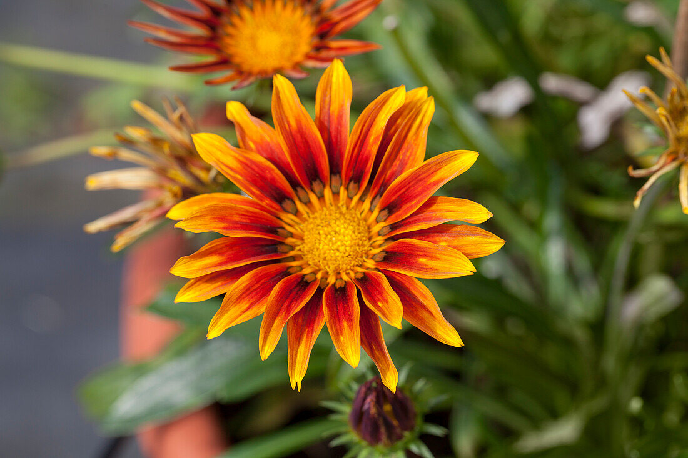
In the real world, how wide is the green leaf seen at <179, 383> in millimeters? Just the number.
15
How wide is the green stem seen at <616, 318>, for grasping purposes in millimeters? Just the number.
4
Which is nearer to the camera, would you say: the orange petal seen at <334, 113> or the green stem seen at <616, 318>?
orange petal
